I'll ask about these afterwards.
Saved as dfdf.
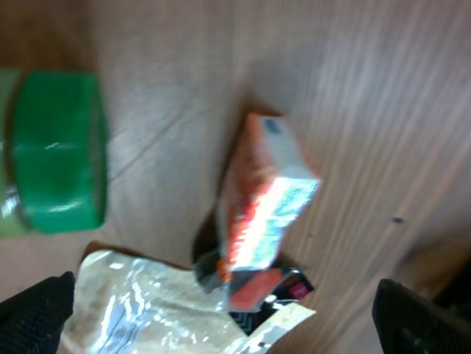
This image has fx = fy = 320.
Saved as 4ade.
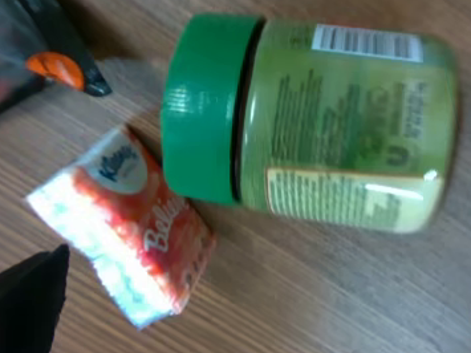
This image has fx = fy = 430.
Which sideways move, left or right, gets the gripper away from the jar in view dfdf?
Right

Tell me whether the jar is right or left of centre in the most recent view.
Right

